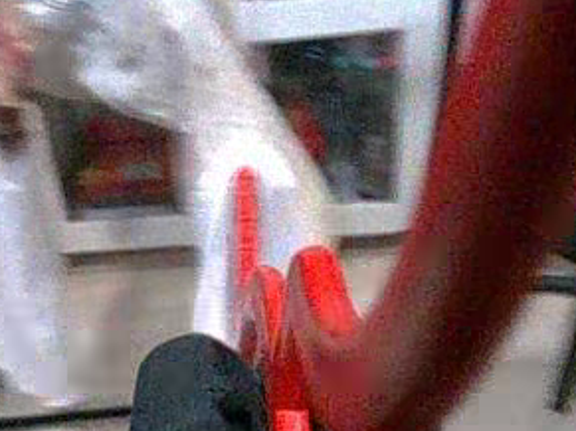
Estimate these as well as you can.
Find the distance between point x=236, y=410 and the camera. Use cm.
7.2 centimetres

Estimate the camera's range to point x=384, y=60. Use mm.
1234 millimetres

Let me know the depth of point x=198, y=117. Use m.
0.665 metres

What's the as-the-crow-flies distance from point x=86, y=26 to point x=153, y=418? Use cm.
62.8 centimetres

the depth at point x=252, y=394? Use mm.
75 millimetres

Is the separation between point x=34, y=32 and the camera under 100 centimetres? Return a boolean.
true

